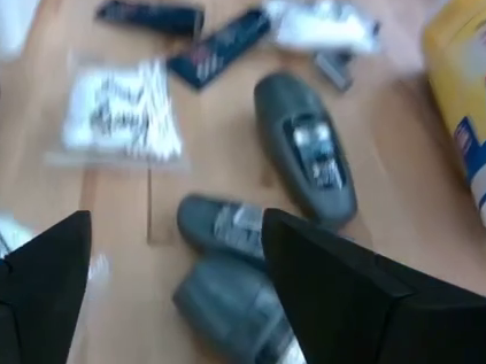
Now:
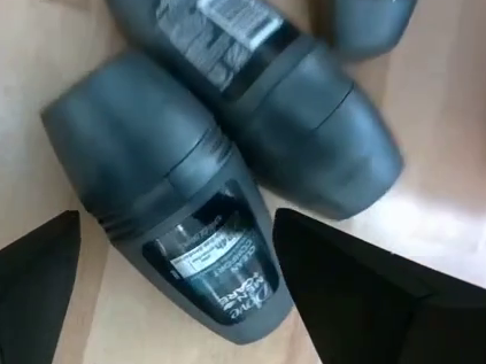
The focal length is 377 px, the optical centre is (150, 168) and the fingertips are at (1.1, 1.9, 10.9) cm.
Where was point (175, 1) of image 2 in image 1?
[221, 224]
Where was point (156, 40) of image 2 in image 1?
[220, 245]
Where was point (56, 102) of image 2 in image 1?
[180, 287]
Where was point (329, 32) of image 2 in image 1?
[313, 215]
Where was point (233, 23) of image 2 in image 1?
[256, 224]
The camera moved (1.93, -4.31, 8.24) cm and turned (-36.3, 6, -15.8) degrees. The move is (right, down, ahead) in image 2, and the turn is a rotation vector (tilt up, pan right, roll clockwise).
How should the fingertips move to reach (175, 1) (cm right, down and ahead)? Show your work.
In image 1: (221, 224)
Lens distortion: small
Without the rotation = (221, 224) rotated by (36.3, -6, 15.8) degrees = (201, -13)
Parallax in x = 201 − 175 = 26 px
Pixels from centre = 201 − 150 = 51 px
Depth = (focal length × move right − pixels from centre × move ahead) / parallax = (377 × 1.93 − 51 × 8.24) / 26 = (727.61 − 420.24) / 26 = 307.37 / 26 = 11.8 cm
Right of the camera = (x − centre x) × depth / focal length = (175 − 150) × 11.8 / 377 = 0.8 cm
Down from the camera = (y − centre y) × depth / focal length = (1 − 168) × 11.8 / 377 = -5.2 cm
From the fingertips = (right, down, depth) − fingertips = (0.8, -5.2, 11.8) − (1.1, 1.9, 10.9) = (-0.3, -7.1, 0.9) cm
Between the fingers? no
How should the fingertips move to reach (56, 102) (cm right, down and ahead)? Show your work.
In image 1: (180, 287)
Lens distortion: small
Without the rotation = (180, 287) rotated by (36.3, -6, 15.8) degrees = (140, 41)
Parallax in x = 140 − 56 = 84 px
Pixels from centre = 140 − 150 = -10 px
Depth = (focal length × move right − pixels from centre × move ahead) / parallax = (377 × 1.93 − (-10) × 8.24) / 84 = (727.61 − (-82.4)) / 84 = 810.01 / 84 = 9.6 cm
Right of the camera = (x − centre x) × depth / focal length = (56 − 150) × 9.6 / 377 = -2.4 cm
Down from the camera = (y − centre y) × depth / focal length = (102 − 168) × 9.6 / 377 = -1.7 cm
From the fingertips = (right, down, depth) − fingertips = (-2.4, -1.7, 9.6) − (1.1, 1.9, 10.9) = (-3.5, -3.6, -1.3) cm
Between the fingers? no
